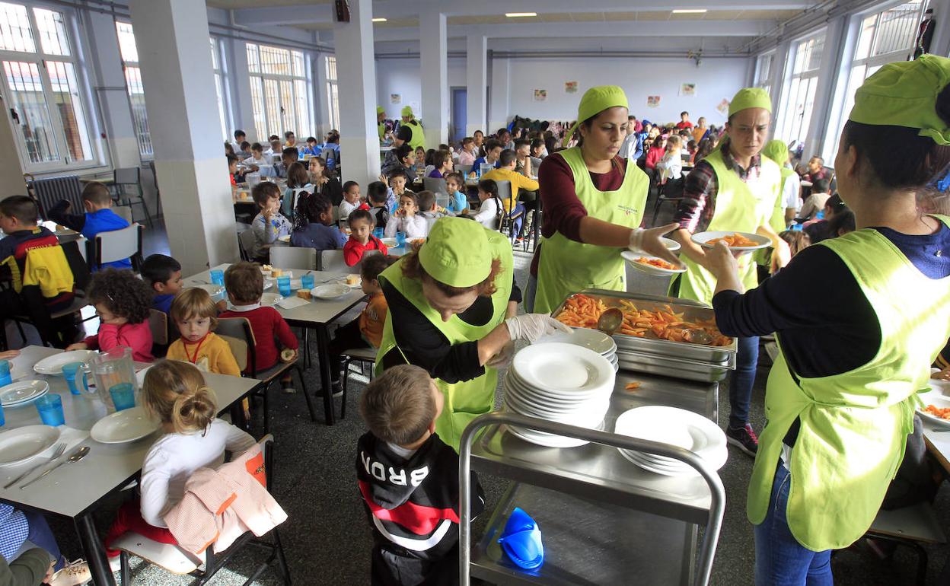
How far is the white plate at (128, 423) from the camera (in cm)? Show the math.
Opposite edges: (89, 436), (156, 419)
True size across the view ≈ 24.0 cm
Size in the image = √((156 − 89)² + (436 − 419)²) = 69 px
Focal length ≈ 530 px
Distance = focal length × true size / size in the image = 530 × 24.0 / 69 = 184.3 cm
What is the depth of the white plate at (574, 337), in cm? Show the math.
Opposite edges: (544, 336), (616, 350)
True size across the view ≈ 21.3 cm
Size in the image = √((616 − 544)² + (350 − 336)²) = 73 px
Distance = focal length × true size / size in the image = 530 × 21.3 / 73 = 154.6 cm
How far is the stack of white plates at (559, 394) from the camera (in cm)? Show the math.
Opposite edges: (503, 386), (614, 386)
True size across the view ≈ 25.5 cm
Size in the image = 614 − 503 = 111 px
Distance = focal length × true size / size in the image = 530 × 25.5 / 111 = 121.8 cm
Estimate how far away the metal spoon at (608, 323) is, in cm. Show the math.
Opposite edges: (610, 307), (610, 335)
True size across the view ≈ 9.0 cm
Size in the image = 335 − 307 = 28 px
Distance = focal length × true size / size in the image = 530 × 9.0 / 28 = 170.4 cm
